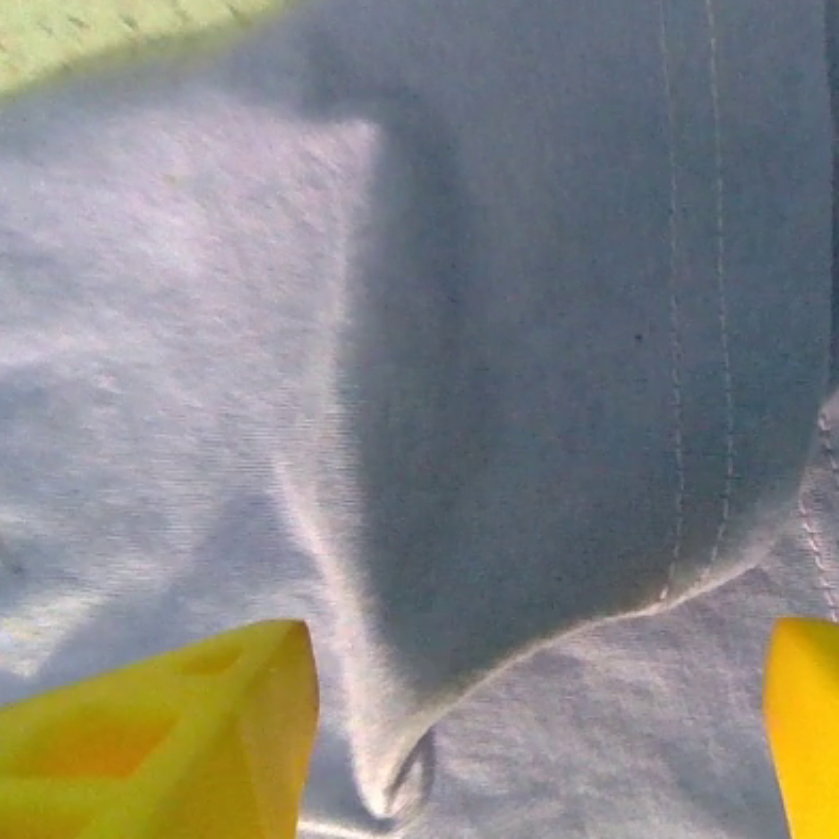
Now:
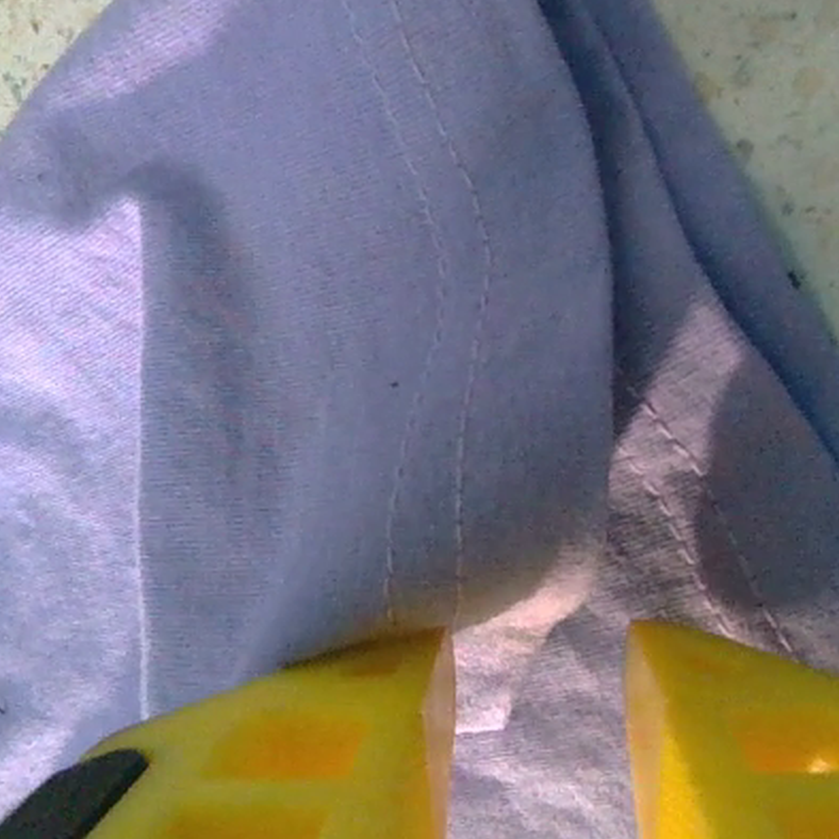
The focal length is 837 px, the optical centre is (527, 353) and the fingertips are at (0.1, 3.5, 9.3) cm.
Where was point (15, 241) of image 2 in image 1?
[236, 120]
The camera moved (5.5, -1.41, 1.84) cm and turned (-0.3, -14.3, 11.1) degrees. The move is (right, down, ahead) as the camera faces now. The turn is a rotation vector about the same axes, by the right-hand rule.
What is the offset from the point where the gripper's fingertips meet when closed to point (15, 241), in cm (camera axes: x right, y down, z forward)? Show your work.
Match in image 1: (236, 120)
Lens distortion: small
Without the rotation = (236, 120) rotated by (0.3, 14.3, -11.1) degrees = (417, 166)
Disparity in x = 417 - 15 = 402 px
Pixels from centre = 417 - 527 = -110 px
Depth = (focal length * move right - pixels from centre * move ahead) / disparity = (837 * 5.5 - (-110) * 1.84) / 402 = (4603.5 - (-202.4)) / 402 = 4805.9 / 402 = 12.0 cm
Right of the camera = (x - centre x) * depth / focal length = (15 - 527) * 12.0 / 837 = -7.3 cm
Down from the camera = (y - centre y) * depth / focal length = (241 - 353) * 12.0 / 837 = -1.6 cm
From the fingertips = (right, down, depth) - fingertips = (-7.3, -1.6, 12.0) - (0.1, 3.5, 9.3) = (-7.4, -5.1, 2.7) cm
Between the fingers? no
